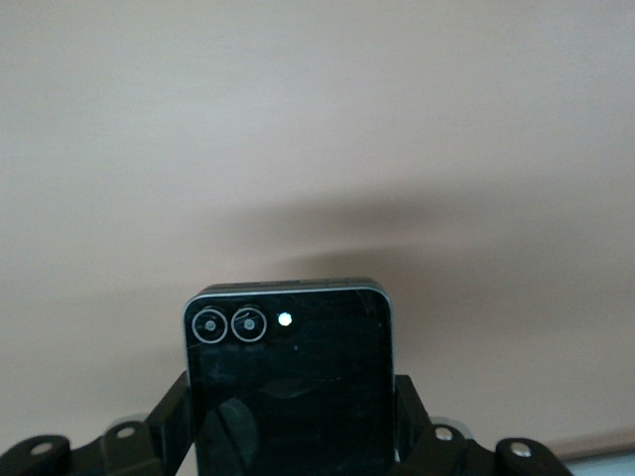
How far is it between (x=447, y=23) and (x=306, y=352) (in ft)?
0.72

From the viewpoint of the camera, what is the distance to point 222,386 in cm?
14.0

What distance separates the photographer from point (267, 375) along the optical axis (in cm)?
14.1

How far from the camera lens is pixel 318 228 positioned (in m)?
0.27

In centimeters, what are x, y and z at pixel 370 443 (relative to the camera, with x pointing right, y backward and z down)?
(1.8, -14.2, 7.5)

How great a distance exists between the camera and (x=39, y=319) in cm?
27.5

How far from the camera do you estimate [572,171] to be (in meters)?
0.26

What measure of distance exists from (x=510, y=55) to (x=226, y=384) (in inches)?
9.93

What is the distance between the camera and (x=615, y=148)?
25.9 cm

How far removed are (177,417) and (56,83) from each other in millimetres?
230

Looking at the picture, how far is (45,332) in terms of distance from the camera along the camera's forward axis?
279 mm

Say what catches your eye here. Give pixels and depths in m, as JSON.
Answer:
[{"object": "small squarish black phone", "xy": [288, 367], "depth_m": 0.141}]

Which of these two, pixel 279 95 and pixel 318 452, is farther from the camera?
pixel 279 95

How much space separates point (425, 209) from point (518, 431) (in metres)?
0.19

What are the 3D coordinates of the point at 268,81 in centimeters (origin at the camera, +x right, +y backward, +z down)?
(-3.4, -24.9, -10.4)

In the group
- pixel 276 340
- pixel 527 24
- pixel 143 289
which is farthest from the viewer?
pixel 143 289

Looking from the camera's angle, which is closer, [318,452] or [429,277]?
[318,452]

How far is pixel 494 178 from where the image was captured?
0.27 metres
